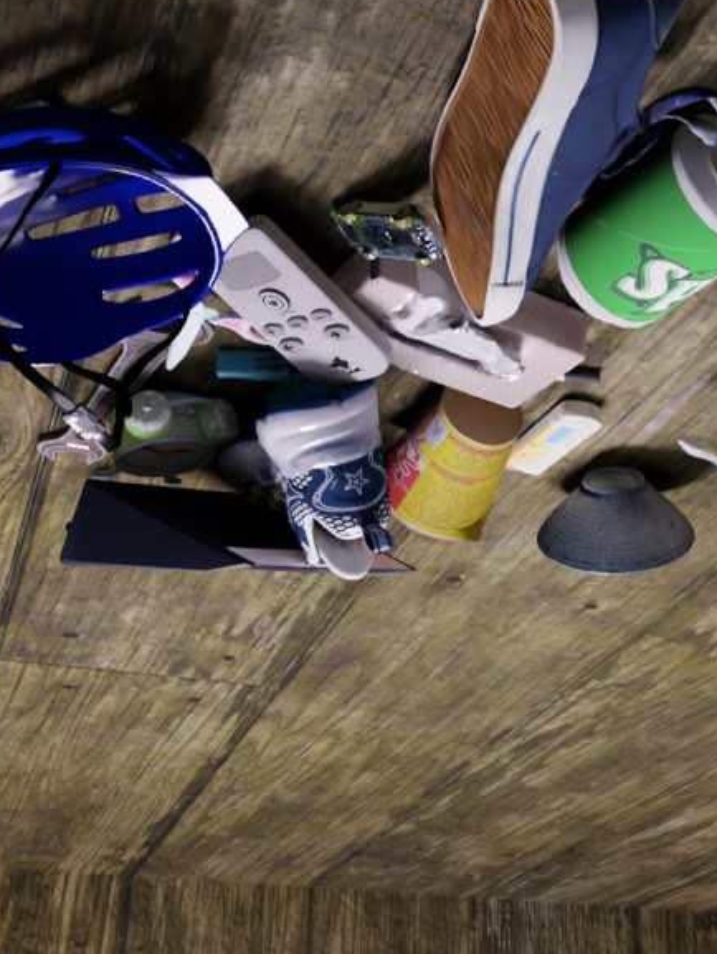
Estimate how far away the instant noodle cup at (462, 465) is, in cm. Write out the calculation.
Edge pixels: (475, 397), (420, 534)
Real span across the line of sight: about 11.7 cm
Apparent span = sqrt((475 - 420)^2 + (534 - 397)^2) = 148 px
Focal length: about 1520 px
Depth = focal length * real span / apparent span = 1520 * 11.7 / 148 = 120.2 cm
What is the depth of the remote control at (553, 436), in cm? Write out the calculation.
Edge pixels: (513, 471), (593, 401)
Real span across the line of sight: about 8.8 cm
Apparent span = sqrt((593 - 513)^2 + (471 - 401)^2) = 106 px
Depth = focal length * real span / apparent span = 1520 * 8.8 / 106 = 126.2 cm
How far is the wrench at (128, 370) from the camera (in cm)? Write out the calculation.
Edge pixels: (202, 303), (82, 459)
Real span across the line of sight: about 15.3 cm
Apparent span = sqrt((202 - 82)^2 + (459 - 303)^2) = 197 px
Depth = focal length * real span / apparent span = 1520 * 15.3 / 197 = 118.1 cm
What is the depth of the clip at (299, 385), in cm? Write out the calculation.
Edge pixels: (218, 350), (361, 392)
Real span across the line of sight: about 11.2 cm
Apparent span = sqrt((361 - 218)^2 + (392 - 350)^2) = 149 px
Depth = focal length * real span / apparent span = 1520 * 11.2 / 149 = 114.3 cm
